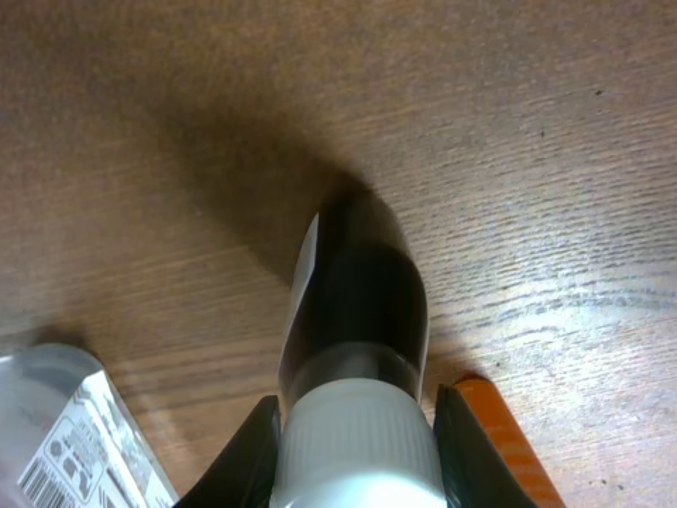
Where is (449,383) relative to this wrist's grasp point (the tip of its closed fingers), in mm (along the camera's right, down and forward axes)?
(49, 22, 106)

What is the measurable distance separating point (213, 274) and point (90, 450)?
0.241ft

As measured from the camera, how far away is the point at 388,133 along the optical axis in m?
0.158

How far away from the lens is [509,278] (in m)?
0.182

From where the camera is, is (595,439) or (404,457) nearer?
(404,457)

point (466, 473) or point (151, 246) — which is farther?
point (151, 246)

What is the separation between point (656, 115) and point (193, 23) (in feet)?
0.526

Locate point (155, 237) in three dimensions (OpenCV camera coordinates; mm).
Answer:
(-67, -6, 167)

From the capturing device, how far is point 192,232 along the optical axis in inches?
6.56

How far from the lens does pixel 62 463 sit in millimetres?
141

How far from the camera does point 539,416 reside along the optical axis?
0.212m

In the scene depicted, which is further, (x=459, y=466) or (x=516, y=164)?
(x=516, y=164)

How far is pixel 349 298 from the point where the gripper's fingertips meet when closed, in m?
0.026

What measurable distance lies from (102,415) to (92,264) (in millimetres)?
56

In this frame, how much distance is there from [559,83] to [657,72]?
0.113ft

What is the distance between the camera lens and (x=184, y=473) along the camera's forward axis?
8.34 inches

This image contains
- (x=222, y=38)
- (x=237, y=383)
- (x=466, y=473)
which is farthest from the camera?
(x=237, y=383)

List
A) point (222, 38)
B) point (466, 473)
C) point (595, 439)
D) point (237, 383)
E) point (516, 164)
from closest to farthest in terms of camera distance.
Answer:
point (466, 473)
point (222, 38)
point (516, 164)
point (237, 383)
point (595, 439)

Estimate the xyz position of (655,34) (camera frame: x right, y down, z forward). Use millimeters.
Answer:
(105, -73, 151)

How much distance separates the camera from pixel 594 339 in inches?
7.75

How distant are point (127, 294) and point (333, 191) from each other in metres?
0.088

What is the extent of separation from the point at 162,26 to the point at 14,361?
0.456 feet

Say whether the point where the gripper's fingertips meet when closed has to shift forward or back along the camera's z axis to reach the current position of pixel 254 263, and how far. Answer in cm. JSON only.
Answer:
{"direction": "forward", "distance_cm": 7.8}

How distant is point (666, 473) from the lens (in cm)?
23.3

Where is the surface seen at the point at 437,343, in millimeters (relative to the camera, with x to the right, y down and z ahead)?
(42, 38, 192)

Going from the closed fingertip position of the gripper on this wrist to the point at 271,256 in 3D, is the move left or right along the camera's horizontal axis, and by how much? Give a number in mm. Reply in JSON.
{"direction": "left", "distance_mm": 24}

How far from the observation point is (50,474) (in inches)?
5.26
